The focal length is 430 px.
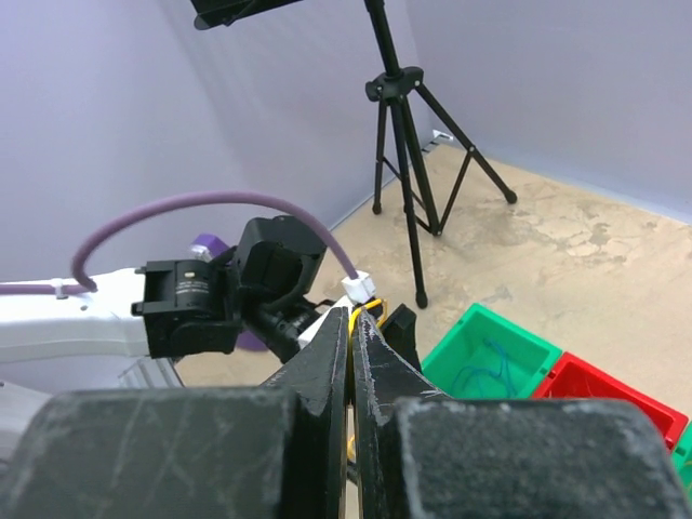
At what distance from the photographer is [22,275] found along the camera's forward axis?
60.7 centimetres

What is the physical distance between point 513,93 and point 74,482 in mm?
839

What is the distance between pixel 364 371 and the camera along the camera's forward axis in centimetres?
8.8

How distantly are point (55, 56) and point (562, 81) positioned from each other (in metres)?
0.71

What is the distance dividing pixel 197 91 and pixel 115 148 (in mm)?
149

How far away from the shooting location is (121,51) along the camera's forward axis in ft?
1.86

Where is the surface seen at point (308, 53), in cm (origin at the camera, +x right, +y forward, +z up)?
(-7.9, 72.8, 36.6)

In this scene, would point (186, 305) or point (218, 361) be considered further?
point (218, 361)

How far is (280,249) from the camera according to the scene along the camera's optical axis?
13.68 inches

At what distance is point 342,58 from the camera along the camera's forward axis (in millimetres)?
771

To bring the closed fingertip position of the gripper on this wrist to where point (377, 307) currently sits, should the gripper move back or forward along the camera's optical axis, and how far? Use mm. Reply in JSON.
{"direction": "forward", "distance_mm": 177}

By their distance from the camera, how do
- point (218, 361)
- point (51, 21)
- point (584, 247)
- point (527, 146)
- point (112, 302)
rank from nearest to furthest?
point (112, 302) → point (51, 21) → point (584, 247) → point (218, 361) → point (527, 146)

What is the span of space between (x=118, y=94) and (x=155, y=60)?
7.1cm

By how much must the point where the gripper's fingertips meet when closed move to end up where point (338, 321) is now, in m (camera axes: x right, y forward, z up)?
(-0.003, -0.026, 0.002)

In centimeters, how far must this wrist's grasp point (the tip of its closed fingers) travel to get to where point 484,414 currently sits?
11.8

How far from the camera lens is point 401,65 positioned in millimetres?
853

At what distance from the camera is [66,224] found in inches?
24.22

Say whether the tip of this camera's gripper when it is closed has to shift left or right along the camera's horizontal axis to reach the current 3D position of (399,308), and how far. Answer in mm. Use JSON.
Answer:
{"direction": "right", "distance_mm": 41}

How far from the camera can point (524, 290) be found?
0.62 metres

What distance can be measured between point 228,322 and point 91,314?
104 millimetres

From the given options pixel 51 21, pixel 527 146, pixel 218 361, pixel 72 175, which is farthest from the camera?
pixel 527 146

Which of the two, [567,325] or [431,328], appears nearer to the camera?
[567,325]

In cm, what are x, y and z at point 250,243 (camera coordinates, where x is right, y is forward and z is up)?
(-8.6, 35.0, 1.8)

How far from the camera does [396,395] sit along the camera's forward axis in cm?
7.5

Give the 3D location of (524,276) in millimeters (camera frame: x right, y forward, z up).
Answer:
(257, 640, -15)
